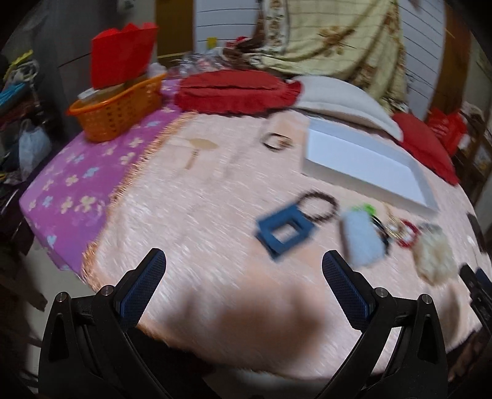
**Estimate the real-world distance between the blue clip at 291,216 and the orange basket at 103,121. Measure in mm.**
about 480mm

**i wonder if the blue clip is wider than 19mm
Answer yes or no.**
yes

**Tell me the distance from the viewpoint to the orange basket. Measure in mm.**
about 348mm

